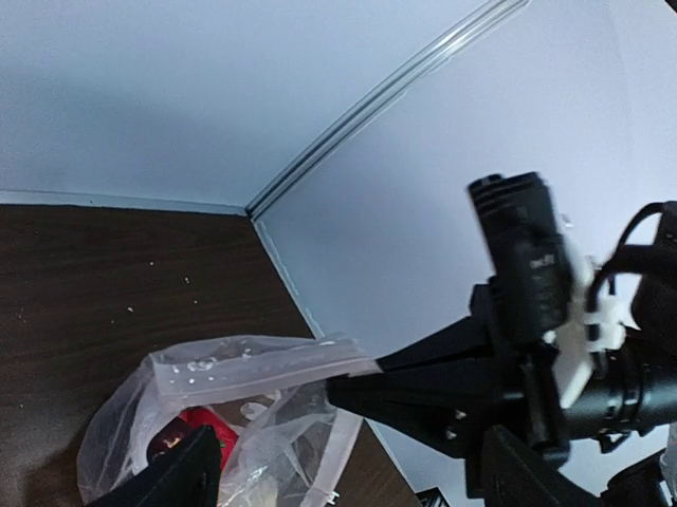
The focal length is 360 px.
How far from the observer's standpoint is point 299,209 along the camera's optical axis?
28.12 inches

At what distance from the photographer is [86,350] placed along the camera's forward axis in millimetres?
299

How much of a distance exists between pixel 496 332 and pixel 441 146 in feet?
1.686

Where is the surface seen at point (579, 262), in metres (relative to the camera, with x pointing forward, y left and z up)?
(0.089, -0.068, 0.001)

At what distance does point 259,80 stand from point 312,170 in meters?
0.268

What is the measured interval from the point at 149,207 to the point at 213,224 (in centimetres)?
12.7

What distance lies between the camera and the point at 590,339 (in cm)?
9.5

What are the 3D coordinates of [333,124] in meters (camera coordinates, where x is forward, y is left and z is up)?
(0.647, 0.026, 0.269)

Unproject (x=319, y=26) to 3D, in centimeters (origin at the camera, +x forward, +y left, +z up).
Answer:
(41.0, 3.7, 32.3)

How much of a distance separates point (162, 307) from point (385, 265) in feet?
1.278

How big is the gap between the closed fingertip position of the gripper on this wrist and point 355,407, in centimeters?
7.4

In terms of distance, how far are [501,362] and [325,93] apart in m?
0.540

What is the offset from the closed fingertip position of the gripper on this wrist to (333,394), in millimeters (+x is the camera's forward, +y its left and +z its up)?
(71, 8, -10)

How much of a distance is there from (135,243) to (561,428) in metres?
0.505

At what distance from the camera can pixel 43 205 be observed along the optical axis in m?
0.332

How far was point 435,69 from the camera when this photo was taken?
585 mm

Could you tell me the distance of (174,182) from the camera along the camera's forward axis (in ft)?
1.705

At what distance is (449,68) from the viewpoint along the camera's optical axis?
0.575 meters

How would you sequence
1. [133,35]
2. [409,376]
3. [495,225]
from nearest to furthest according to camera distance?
1. [495,225]
2. [409,376]
3. [133,35]

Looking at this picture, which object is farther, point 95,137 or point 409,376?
point 95,137

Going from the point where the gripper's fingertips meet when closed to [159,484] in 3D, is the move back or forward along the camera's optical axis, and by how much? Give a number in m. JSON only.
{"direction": "back", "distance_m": 0.034}

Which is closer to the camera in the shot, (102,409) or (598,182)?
(102,409)

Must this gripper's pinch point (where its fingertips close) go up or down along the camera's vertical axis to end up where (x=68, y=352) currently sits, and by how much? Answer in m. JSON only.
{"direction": "down", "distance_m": 0.037}

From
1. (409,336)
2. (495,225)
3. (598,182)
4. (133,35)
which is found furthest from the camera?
(409,336)

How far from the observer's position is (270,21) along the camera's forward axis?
36.0cm

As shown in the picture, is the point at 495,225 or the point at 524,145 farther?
the point at 524,145

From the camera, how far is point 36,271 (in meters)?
0.289
